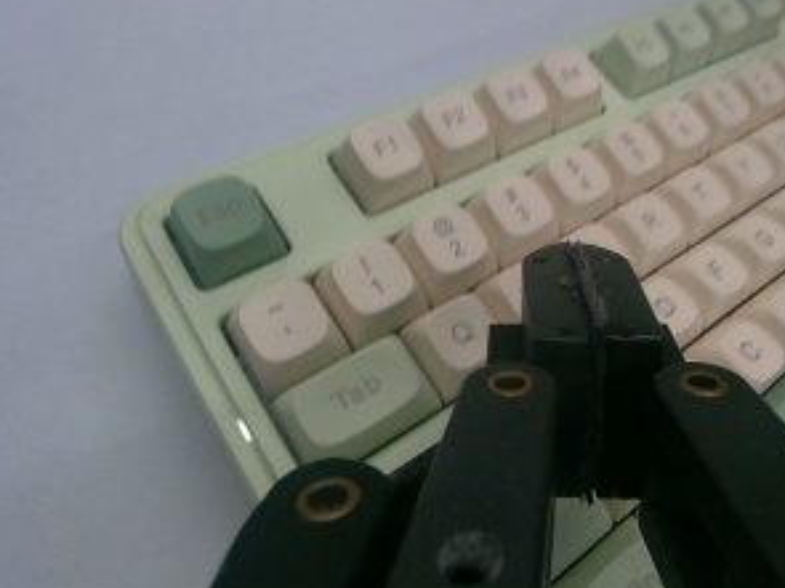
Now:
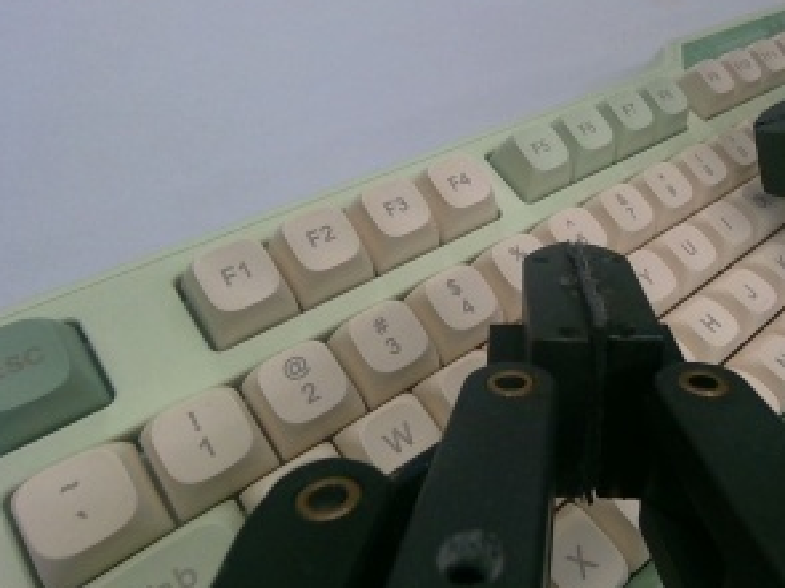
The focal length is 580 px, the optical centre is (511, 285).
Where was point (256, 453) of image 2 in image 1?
[413, 297]
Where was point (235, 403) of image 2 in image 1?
[394, 253]
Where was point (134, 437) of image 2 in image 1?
[312, 280]
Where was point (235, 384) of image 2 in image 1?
[391, 240]
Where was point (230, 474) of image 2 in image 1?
[393, 314]
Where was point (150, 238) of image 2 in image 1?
[282, 134]
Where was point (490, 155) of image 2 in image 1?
[595, 53]
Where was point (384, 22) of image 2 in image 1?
out of view
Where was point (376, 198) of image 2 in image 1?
[499, 84]
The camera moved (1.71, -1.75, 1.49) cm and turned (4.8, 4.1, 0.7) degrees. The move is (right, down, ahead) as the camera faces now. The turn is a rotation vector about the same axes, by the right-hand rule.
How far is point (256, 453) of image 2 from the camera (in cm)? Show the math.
Same point in image 1: (413, 297)
Lens distortion: small
Corrected for the turn = (413, 297) rotated by (-4.8, -4.1, -0.7) degrees = (369, 348)
Parallax in x = 369 − 256 = 113 px
Pixels from centre = 369 − 511 = -142 px
Depth = (focal length × move right − pixels from centre × move ahead) / parallax = (580 × 1.71 − (-142) × 1.49) / 113 = (991.8 − (-211.58)) / 113 = 1203.38 / 113 = 10.6 cm
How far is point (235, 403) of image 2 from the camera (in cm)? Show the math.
Same point in image 1: (394, 253)
Lens distortion: small
Corrected for the turn = (394, 253) rotated by (-4.8, -4.1, -0.7) degrees = (350, 303)
Parallax in x = 350 − 235 = 115 px
Pixels from centre = 350 − 511 = -161 px
Depth = (focal length × move right − pixels from centre × move ahead) / parallax = (580 × 1.71 − (-161) × 1.49) / 115 = (991.8 − (-239.89)) / 115 = 1231.69 / 115 = 10.7 cm
